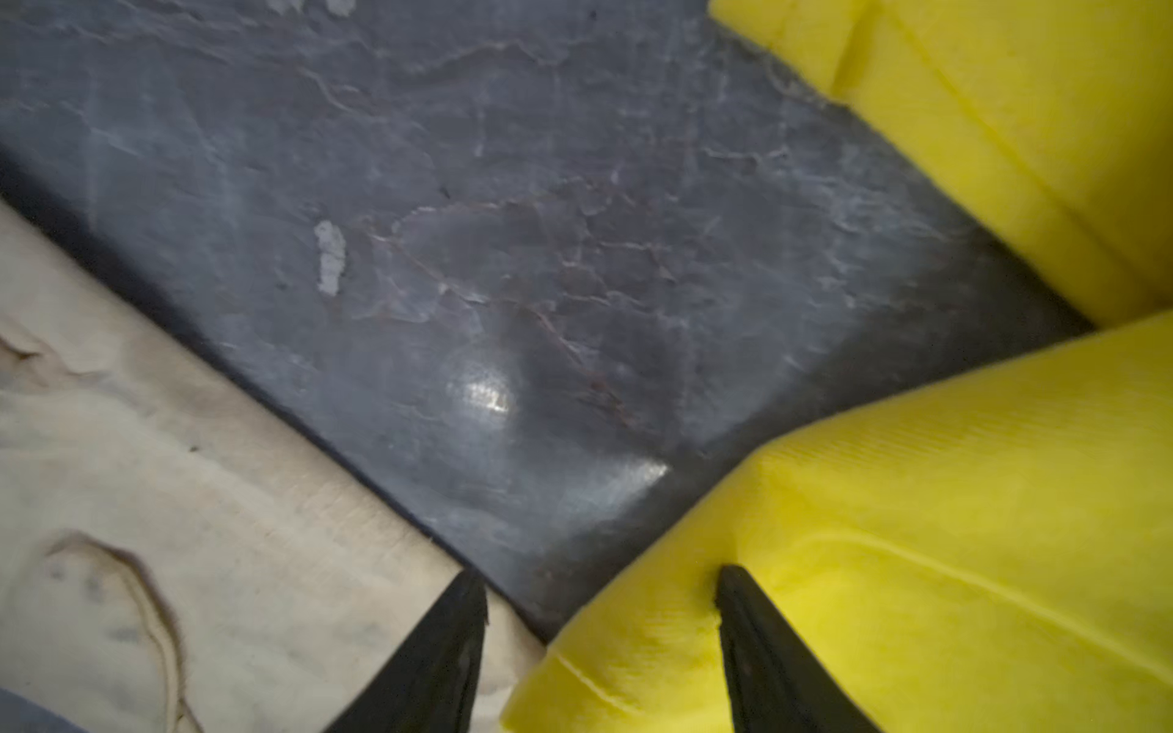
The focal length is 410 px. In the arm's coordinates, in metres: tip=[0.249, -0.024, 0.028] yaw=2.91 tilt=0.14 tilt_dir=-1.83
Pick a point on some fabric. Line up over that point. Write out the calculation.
Fabric: at (1020, 95)
Where the gripper would land: (591, 533)
Offset right in the image ≈ 0.077 m
Offset up in the image ≈ 0.097 m
Image right, in the arm's axes = (cos(yaw), sin(yaw)) = (cos(2.91), sin(2.91)) = (-0.973, 0.230)
Image up, in the arm's axes = (-sin(yaw), cos(yaw)) = (-0.230, -0.973)
Move = offset right * image right + offset up * image up = 0.077 * (-0.973, 0.230) + 0.097 * (-0.230, -0.973) = (-0.097, -0.077) m
Target = tip + move = (0.249, -0.024) + (-0.097, -0.077) = (0.152, -0.101) m
Length of the move = sqrt((-0.097)^2 + (-0.077)^2) = 0.124 m
Lined up before moving (within 0.02 m)? 0.124 >= 0.02, so no
